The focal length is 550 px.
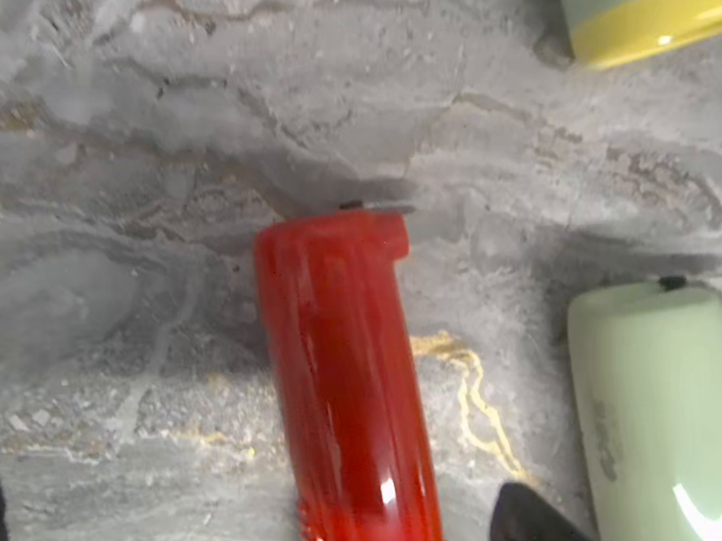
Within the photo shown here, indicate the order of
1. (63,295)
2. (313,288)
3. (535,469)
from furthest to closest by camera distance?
(535,469), (63,295), (313,288)

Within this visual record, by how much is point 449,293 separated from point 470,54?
2.63 inches

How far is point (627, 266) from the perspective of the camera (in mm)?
185

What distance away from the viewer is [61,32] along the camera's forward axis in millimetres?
142

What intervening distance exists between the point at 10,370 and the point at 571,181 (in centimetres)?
17.7

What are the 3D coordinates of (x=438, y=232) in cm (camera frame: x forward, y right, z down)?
(17.2, 2.1, -1.2)

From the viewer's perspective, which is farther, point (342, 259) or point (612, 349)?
point (612, 349)

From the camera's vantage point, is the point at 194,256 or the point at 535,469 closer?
the point at 194,256

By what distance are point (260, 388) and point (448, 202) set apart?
0.254 feet

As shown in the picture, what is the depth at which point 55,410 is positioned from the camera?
0.155 meters

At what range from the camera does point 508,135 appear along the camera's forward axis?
0.172 m

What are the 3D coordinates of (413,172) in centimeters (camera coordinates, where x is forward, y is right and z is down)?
(16.8, 1.4, -2.8)

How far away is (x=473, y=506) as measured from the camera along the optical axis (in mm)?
186

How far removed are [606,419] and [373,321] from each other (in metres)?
0.071

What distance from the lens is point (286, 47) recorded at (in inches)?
6.11

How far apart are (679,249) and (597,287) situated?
27 millimetres

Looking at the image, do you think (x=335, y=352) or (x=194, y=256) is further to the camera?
(x=194, y=256)

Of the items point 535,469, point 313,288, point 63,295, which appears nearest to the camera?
point 313,288

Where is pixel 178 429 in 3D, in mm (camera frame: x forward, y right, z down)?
(163, -56, 45)

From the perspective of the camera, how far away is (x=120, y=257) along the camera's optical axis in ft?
0.505

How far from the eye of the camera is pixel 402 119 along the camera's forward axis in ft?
0.541

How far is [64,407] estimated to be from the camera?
0.510 ft

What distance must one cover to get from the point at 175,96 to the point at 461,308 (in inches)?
4.13
